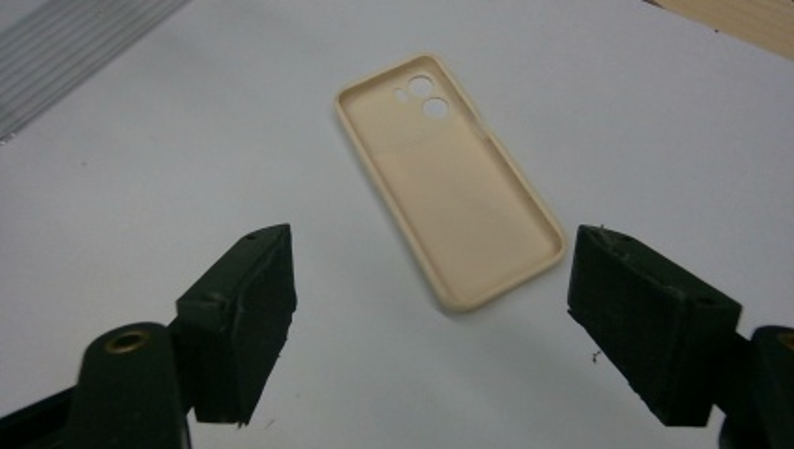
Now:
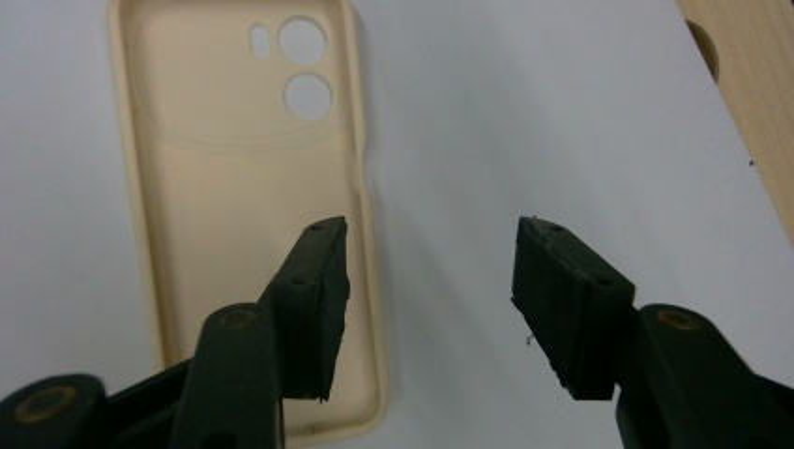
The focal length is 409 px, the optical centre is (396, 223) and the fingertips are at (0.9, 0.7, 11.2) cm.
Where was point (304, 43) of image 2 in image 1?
[422, 87]
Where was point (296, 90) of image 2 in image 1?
[427, 108]
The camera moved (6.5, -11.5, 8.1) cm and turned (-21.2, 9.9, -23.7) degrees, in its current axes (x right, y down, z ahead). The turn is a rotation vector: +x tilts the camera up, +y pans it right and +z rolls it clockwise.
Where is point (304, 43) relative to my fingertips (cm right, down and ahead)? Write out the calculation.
In image 1: (422, 87)
Lens distortion: small
With the camera's turn undone = (422, 87) rotated by (21.2, -9.9, 23.7) degrees = (450, -95)
Disparity in x = 450 − 304 = 146 px
Pixels from centre = 450 − 396 = 54 px
Depth = (focal length × move right − pixels from centre × move ahead) ÷ disparity = (409 × 6.5 − 54 × 8.1) ÷ 146 = (2658.5 − 437.4) ÷ 146 = 2221.1 ÷ 146 = 15.2 cm
Right of the camera = (x − centre x) × depth ÷ focal length = (304 − 396) × 15.2 ÷ 409 = -3.4 cm
Down from the camera = (y − centre y) × depth ÷ focal length = (43 − 223) × 15.2 ÷ 409 = -6.7 cm
Offset = (right, down, depth) − fingertips = (-3.4, -6.7, 15.2) − (0.9, 0.7, 11.2) = (-4.3, -7.4, 4.0) cm
If I closed now, would that point be between the fingertips? no
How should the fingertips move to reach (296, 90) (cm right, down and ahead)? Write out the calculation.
In image 1: (427, 108)
Lens distortion: small
With the camera's turn undone = (427, 108) rotated by (21.2, -9.9, 23.7) degrees = (443, -64)
Disparity in y = -64 − 90 = -154 px
Pixels from centre = -64 − 223 = -287 px
Depth = (focal length × move down − pixels from centre × move ahead) ÷ disparity = (409 × (-11.5) − (-287) × 8.1) ÷ (-154) = (-4703.5 − (-2324.7)) ÷ (-154) = -2378.8 ÷ (-154) = 15.4 cm
Right of the camera = (x − centre x) × depth ÷ focal length = (296 − 396) × 15.4 ÷ 409 = -3.8 cm
Down from the camera = (y − centre y) × depth ÷ focal length = (90 − 223) × 15.4 ÷ 409 = -5.0 cm
Offset = (right, down, depth) − fingertips = (-3.8, -5.0, 15.4) − (0.9, 0.7, 11.2) = (-4.7, -5.7, 4.2) cm
If I closed now, would that point be between the fingertips? no
